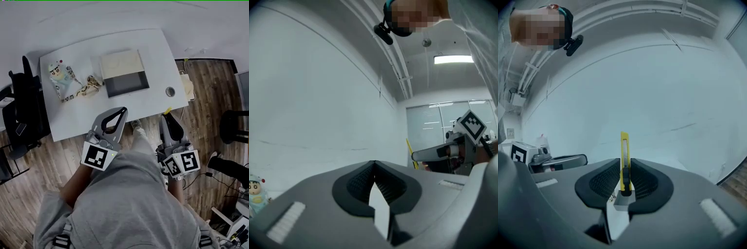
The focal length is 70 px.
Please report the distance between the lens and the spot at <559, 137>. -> 0.97 m
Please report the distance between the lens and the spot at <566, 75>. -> 0.98 m
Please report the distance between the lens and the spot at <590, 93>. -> 0.82 m
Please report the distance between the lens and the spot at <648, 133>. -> 0.65 m
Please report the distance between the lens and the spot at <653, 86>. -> 0.64 m
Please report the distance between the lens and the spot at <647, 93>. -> 0.66 m
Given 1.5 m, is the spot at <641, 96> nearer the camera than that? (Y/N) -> Y
